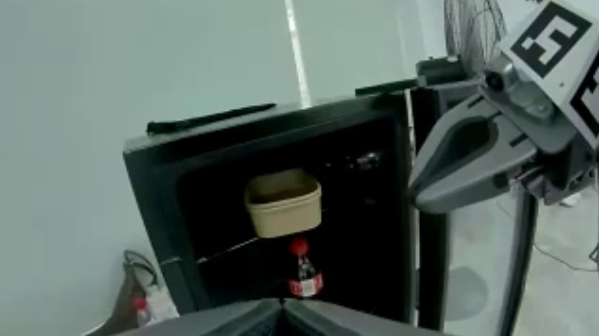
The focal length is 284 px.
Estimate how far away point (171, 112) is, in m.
0.999
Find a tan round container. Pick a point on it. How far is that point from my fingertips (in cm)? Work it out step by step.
Where the fingertips would meet: pixel (296, 286), depth: about 11.0 cm
Tan round container: pixel (286, 204), depth: about 38.6 cm
Forward = object depth - fingertip depth = 38.6 - 11.0 = 27.6 cm
Right of the fingertips: about 0.5 cm
Down from the fingertips: about 1.3 cm
Straight-line distance = sqrt(forward^2 + right^2 + down^2) = sqrt(27.6^2 + 0.5^2 + 1.3^2) = 27.6 cm
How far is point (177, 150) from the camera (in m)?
0.253
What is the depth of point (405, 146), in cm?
41.4
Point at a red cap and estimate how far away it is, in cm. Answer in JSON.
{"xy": [299, 246], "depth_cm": 47.1}
